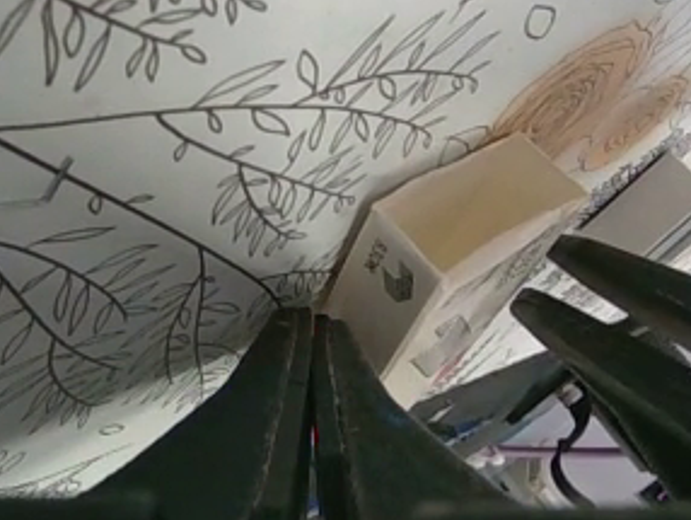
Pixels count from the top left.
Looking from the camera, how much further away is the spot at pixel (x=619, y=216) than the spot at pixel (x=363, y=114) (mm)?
118

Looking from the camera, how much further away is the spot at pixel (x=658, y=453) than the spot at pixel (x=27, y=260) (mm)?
79

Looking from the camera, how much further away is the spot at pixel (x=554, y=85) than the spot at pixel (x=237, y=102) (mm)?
50

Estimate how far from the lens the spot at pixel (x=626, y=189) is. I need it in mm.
226

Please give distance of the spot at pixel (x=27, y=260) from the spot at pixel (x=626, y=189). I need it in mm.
168

